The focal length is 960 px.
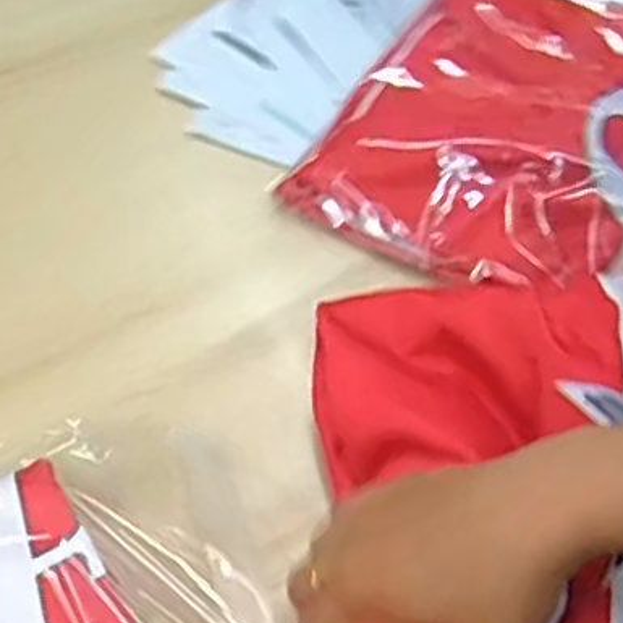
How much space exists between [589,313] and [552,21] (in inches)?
9.92

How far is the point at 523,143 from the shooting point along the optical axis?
54.8 centimetres

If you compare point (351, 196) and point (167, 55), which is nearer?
point (351, 196)

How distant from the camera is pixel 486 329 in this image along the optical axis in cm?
44.6

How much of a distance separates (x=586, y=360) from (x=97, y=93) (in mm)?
344

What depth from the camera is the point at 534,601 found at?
339 mm

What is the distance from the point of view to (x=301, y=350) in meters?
0.512

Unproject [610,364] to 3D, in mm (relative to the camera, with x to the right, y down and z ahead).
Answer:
(137, 24, 427)

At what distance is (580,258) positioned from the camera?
1.716ft

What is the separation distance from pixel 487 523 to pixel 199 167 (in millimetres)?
317

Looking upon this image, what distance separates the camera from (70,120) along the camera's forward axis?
0.582 m

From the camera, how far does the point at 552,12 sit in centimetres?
60.7

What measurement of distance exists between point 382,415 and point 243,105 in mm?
257

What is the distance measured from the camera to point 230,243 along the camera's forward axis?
1.800 feet

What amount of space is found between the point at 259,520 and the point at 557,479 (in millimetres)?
162

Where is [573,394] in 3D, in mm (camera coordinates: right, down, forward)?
(116, 37, 415)

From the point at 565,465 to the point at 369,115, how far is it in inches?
11.34

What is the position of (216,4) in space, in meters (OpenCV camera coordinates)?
(-0.061, -0.202, 0.648)

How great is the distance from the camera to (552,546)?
1.101ft
